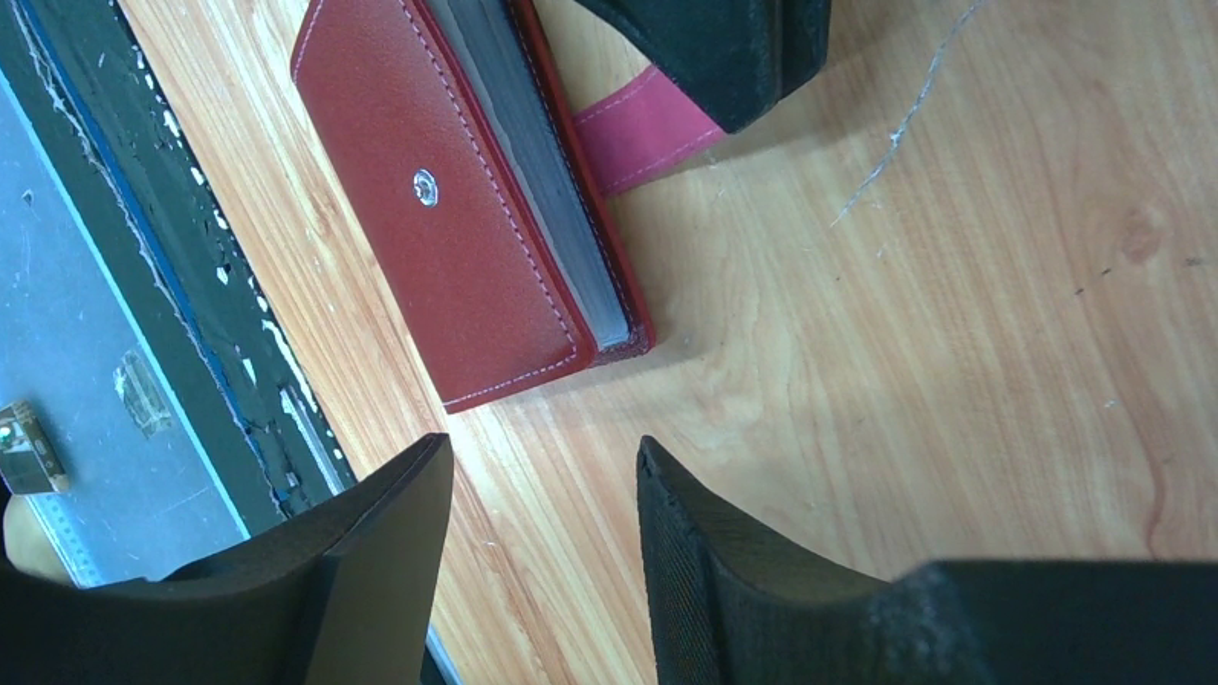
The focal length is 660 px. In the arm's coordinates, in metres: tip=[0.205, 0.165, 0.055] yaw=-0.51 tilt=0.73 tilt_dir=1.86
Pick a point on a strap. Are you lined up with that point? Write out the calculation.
Strap: pixel (644, 129)
Going straight down, the gripper lands at: (626, 385)
Gap right in the image: about 0.004 m
Gap up in the image: about 0.068 m
Image right, in the arm's axes = (cos(yaw), sin(yaw)) = (cos(-0.51), sin(-0.51)) = (0.873, -0.488)
Image up, in the arm's axes = (-sin(yaw), cos(yaw)) = (0.488, 0.873)
Move = gap right * image right + gap up * image up = 0.004 * (0.873, -0.488) + 0.068 * (0.488, 0.873) = (0.037, 0.057) m
Goal = tip + move = (0.205, 0.165) + (0.037, 0.057) = (0.242, 0.222) m
Distance to move = sqrt(0.037^2 + 0.057^2) = 0.068 m
Lined up (within 0.02 m)? 0.068 >= 0.02, so no
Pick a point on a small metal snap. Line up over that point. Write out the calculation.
Small metal snap: pixel (424, 182)
Going straight down, the gripper lands at: (626, 385)
Gap right in the image: about -0.036 m
Gap up in the image: about 0.057 m
Image right, in the arm's axes = (cos(yaw), sin(yaw)) = (cos(-0.51), sin(-0.51)) = (0.873, -0.488)
Image up, in the arm's axes = (-sin(yaw), cos(yaw)) = (0.488, 0.873)
Move = gap right * image right + gap up * image up = -0.036 * (0.873, -0.488) + 0.057 * (0.488, 0.873) = (-0.004, 0.067) m
Goal = tip + move = (0.205, 0.165) + (-0.004, 0.067) = (0.201, 0.232) m
Distance to move = sqrt((-0.004)^2 + 0.067^2) = 0.067 m
Lined up to begin with (within 0.02 m)? 0.067 >= 0.02, so no
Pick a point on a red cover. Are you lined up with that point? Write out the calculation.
Red cover: pixel (468, 266)
Going straight down, the gripper lands at: (626, 385)
Gap right in the image: about -0.024 m
Gap up in the image: about 0.038 m
Image right, in the arm's axes = (cos(yaw), sin(yaw)) = (cos(-0.51), sin(-0.51)) = (0.873, -0.488)
Image up, in the arm's axes = (-sin(yaw), cos(yaw)) = (0.488, 0.873)
Move = gap right * image right + gap up * image up = -0.024 * (0.873, -0.488) + 0.038 * (0.488, 0.873) = (-0.002, 0.045) m
Goal = tip + move = (0.205, 0.165) + (-0.002, 0.045) = (0.203, 0.210) m
Distance to move = sqrt((-0.002)^2 + 0.045^2) = 0.045 m
Lined up (within 0.02 m)? 0.045 >= 0.02, so no
